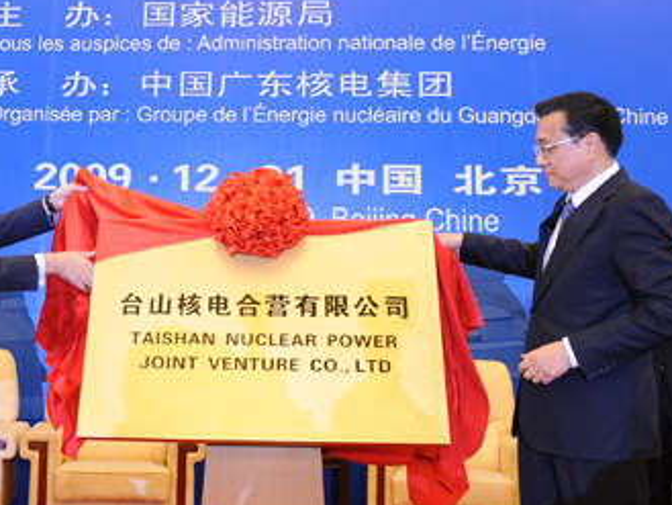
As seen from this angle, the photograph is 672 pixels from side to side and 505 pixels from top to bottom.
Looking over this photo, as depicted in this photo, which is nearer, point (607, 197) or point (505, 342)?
point (607, 197)

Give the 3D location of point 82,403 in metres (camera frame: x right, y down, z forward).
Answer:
(-0.64, 0.38, 2.25)

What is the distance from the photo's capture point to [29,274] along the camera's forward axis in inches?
103

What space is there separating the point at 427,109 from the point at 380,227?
2601 mm

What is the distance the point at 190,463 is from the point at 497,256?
2.18 m

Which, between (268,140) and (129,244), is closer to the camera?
(129,244)

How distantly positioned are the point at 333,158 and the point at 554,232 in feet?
8.13

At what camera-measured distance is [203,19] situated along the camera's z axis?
4.95 m

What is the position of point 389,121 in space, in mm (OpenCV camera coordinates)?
(293, -724, 4894)

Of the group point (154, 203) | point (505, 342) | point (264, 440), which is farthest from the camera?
point (505, 342)

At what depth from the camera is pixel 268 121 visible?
4.93m

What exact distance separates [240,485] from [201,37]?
3186 millimetres

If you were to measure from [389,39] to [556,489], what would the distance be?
3179 millimetres

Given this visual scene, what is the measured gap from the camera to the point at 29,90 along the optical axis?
4956mm

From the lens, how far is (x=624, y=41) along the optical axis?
4.98 m

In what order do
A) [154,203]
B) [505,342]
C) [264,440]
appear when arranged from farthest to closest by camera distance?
[505,342] → [154,203] → [264,440]

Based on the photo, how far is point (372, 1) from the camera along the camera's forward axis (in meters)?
4.96

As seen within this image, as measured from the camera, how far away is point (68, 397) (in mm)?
2536

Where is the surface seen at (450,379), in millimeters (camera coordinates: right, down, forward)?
(323, 357, 2532)

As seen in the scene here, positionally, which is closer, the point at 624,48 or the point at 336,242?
the point at 336,242

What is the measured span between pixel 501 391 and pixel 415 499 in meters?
2.09

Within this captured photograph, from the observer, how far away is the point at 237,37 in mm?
4936

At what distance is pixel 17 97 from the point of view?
496 centimetres
